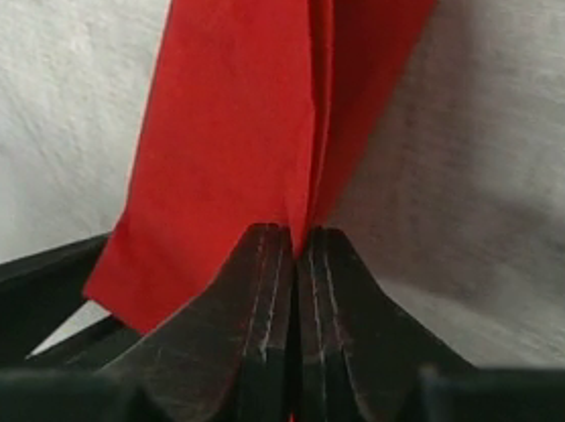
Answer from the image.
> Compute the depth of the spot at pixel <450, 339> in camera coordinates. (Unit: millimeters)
173 mm
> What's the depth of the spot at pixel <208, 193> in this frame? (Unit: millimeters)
178 mm
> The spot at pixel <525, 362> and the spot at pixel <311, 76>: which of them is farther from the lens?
The spot at pixel <525, 362>
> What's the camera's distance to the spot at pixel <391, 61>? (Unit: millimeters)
140 mm
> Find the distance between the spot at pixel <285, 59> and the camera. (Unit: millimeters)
143 mm
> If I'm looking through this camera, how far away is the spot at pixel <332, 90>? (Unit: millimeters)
140 mm
